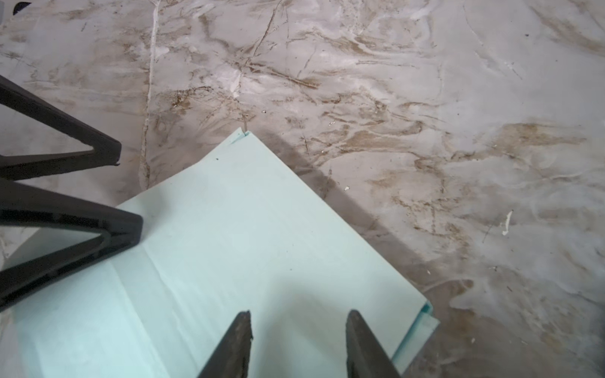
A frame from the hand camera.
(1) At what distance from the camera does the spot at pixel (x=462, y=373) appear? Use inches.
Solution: I'd say 5.9 inches.
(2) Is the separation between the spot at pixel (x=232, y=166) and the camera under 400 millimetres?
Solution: Yes
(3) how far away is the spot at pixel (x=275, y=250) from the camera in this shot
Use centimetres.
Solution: It's 13.0 centimetres away.
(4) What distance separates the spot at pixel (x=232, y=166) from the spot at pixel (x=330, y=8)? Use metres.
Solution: I'd say 0.226 metres.
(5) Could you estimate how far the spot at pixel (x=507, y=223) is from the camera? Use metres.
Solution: Somewhere near 0.176 metres.
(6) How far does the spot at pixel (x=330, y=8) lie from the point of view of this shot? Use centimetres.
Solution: Close to 27.7 centimetres.
